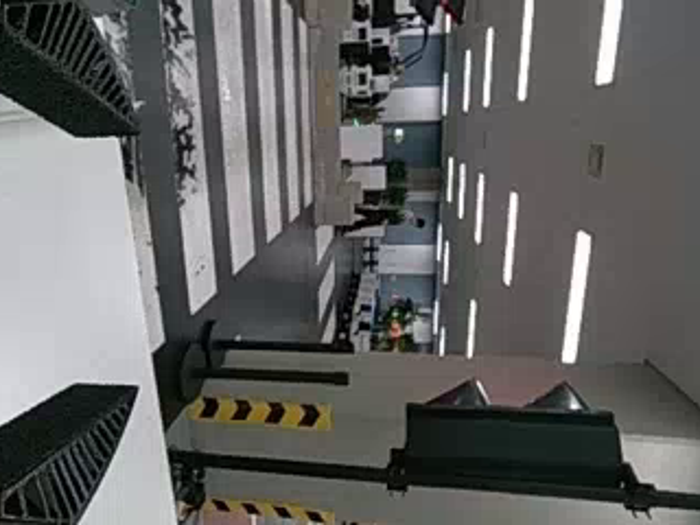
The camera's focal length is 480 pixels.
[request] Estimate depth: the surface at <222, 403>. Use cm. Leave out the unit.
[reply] 258.4
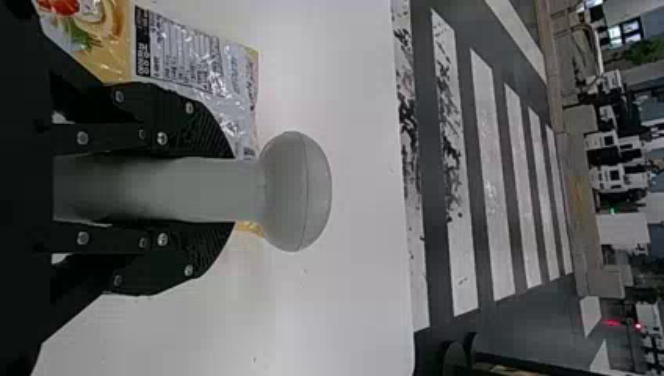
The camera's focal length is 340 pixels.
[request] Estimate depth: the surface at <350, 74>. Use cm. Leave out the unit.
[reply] 49.5
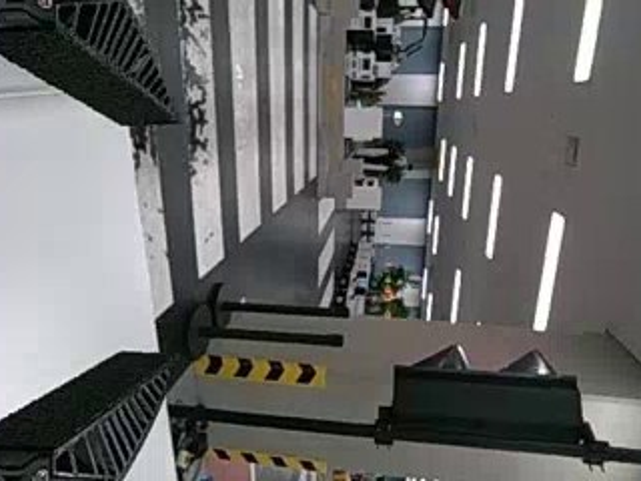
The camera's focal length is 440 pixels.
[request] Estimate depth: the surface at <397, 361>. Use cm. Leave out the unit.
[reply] 267.6
